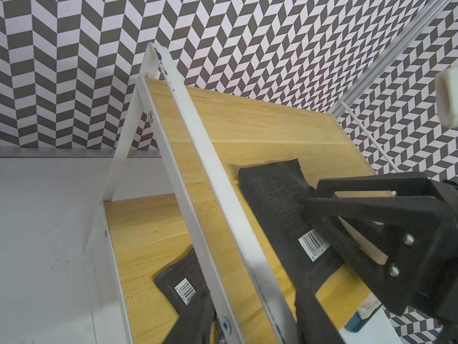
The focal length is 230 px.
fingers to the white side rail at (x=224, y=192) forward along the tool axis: 43 millimeters
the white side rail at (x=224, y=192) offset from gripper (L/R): 6 millimeters left
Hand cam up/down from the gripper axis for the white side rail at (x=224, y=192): up
